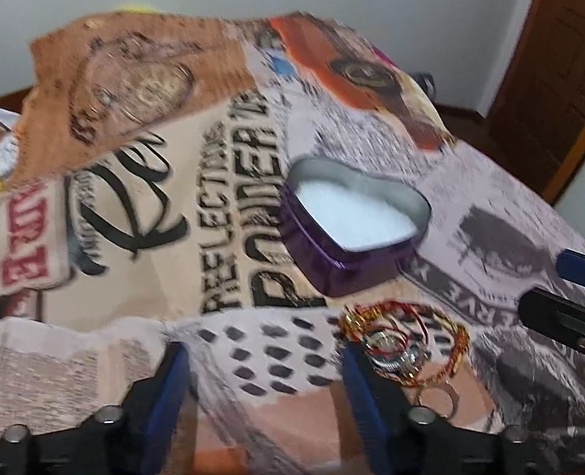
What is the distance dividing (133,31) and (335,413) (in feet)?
2.10

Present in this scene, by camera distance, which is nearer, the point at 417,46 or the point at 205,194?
the point at 205,194

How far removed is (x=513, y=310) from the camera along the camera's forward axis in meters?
0.18

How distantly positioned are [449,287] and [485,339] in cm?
4.5

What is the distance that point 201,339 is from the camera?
0.503ft

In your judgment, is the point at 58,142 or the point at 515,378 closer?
the point at 515,378

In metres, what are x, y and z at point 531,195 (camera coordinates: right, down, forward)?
(0.271, -0.053, 0.310)

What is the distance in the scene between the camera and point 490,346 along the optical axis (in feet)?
0.54

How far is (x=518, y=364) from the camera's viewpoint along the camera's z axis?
14.8 cm

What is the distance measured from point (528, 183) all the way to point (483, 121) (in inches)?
21.39

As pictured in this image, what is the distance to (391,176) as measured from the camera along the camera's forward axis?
0.29m

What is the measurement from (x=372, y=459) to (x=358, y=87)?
0.66 meters

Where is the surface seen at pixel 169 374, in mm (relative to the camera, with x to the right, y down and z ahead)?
(-38, 42, 92)

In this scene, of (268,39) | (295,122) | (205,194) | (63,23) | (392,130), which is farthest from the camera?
(63,23)

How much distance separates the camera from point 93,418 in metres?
0.07

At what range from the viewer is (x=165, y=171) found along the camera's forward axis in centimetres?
27.8

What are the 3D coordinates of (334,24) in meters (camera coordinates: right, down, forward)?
(0.112, -0.521, 0.701)

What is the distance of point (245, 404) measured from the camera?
0.12 m

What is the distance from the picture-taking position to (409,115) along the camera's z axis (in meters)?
0.59

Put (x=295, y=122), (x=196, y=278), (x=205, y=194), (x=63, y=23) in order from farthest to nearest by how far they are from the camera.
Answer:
(x=63, y=23)
(x=295, y=122)
(x=205, y=194)
(x=196, y=278)

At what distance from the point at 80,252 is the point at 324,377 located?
17.9 centimetres

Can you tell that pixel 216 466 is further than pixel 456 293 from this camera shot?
No

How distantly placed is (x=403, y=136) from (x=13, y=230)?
380 mm
